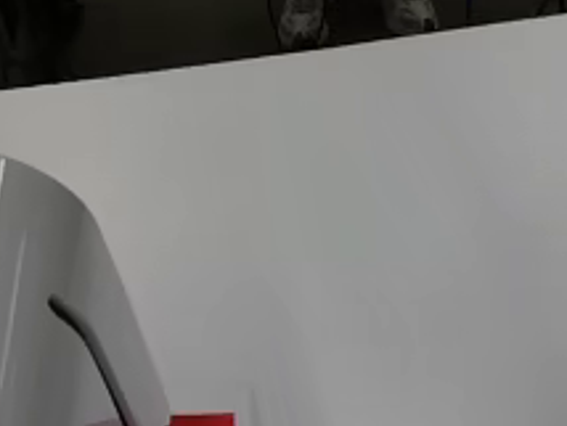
Q: Compute the depth of pixel column 282, row 345 in camera coordinates. Roughly is fine.
A: 41 cm
Q: camera to pixel column 533, row 392 distance pls
Roughly is fine.
A: 39 cm
Q: Give the depth of pixel column 427, row 276 relative to the camera. Roughly is fine.
A: 44 cm
Q: From the viewpoint of this shot, is pixel column 59, row 35 under 100 cm away? Write 1 for yes and 0 for no.
A: 0
Q: What depth does the camera see pixel column 192, row 287 at? Roughly is fine.
A: 44 cm
Q: distance from pixel column 59, row 35 to pixel column 192, row 287? Roughly is fine.
A: 174 cm
Q: In three-dimensional space, how far apart are pixel column 282, row 345 and pixel column 533, row 392? Roughly is fine.
A: 12 cm
Q: is the camera less than 90 cm away from pixel column 78, row 115
Write 1 for yes and 0 for no.
A: 1
